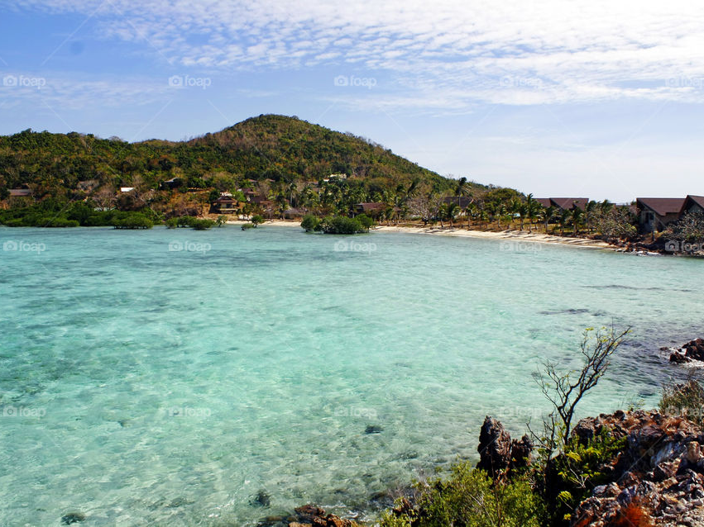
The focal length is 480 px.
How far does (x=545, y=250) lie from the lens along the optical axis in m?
47.5

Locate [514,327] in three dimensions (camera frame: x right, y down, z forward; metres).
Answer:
(5.72, 2.26, 17.17)

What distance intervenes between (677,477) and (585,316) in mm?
15128

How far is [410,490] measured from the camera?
6.88 m

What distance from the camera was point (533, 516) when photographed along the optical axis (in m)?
4.89

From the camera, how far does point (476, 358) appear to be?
13.7 meters

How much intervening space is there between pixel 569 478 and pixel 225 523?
4262 mm

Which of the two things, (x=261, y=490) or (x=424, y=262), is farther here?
(x=424, y=262)

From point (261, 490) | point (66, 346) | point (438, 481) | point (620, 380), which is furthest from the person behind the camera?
point (66, 346)

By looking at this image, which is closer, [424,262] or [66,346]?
[66,346]

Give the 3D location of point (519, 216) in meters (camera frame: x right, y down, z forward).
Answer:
(26.71, -7.46, 78.18)

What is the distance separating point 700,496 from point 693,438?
1082mm

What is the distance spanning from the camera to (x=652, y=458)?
514cm

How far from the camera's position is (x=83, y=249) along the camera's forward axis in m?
44.4

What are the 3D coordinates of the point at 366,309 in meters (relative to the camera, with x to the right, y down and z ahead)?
(0.61, 1.92, 20.18)

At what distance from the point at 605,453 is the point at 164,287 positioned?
23.0 meters

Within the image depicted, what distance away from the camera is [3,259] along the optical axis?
118 feet

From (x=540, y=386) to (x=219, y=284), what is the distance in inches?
748

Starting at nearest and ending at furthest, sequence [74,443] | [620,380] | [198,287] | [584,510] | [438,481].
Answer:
1. [584,510]
2. [438,481]
3. [74,443]
4. [620,380]
5. [198,287]

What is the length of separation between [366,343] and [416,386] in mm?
3846

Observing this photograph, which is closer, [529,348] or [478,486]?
[478,486]

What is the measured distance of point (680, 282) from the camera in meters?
27.3

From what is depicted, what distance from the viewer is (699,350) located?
12888 mm
